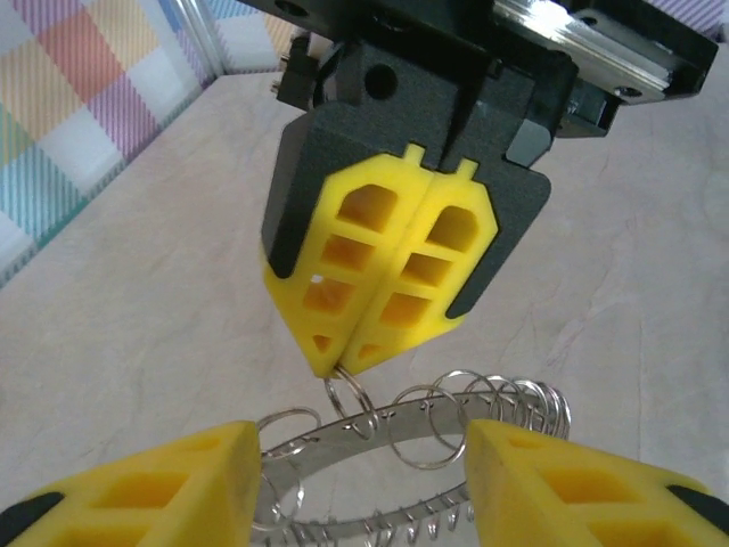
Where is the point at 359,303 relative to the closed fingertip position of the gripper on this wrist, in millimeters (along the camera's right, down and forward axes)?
(0, -29, 9)

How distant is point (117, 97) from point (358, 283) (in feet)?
2.25

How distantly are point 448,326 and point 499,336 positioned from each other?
0.22 m

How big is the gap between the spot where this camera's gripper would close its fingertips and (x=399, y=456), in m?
0.19

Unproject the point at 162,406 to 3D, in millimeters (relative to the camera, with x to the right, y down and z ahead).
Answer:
(-149, 100, 338)

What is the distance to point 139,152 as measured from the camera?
678mm

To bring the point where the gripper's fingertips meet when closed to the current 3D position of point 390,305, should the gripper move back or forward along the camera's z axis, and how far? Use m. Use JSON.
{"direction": "forward", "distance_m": 0.018}

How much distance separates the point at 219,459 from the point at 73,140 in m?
0.65

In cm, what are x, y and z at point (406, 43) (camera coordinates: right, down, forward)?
(0.8, -4.0, 7.8)

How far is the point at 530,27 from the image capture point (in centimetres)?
8.1

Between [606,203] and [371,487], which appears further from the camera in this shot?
[606,203]

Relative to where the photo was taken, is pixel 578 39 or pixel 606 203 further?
pixel 606 203

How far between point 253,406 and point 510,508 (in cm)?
27.6

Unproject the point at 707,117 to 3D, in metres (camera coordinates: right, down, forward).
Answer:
(0.327, -0.147, 0.414)

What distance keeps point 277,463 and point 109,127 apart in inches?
26.14

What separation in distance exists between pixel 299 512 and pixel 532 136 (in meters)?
0.26

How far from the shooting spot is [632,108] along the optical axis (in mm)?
449

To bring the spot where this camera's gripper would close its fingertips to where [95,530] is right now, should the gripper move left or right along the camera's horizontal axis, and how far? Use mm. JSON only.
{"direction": "left", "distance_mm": 35}

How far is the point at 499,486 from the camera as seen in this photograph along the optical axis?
0.07 m

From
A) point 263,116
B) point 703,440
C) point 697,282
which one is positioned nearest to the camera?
point 703,440

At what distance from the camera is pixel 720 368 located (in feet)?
0.87

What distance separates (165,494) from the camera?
7.2 centimetres

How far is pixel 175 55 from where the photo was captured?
723mm

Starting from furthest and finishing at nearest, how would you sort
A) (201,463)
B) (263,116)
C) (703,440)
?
(263,116) → (703,440) → (201,463)

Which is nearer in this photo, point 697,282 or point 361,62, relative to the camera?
point 361,62

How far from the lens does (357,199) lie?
0.10 m

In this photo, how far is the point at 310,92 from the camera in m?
0.17
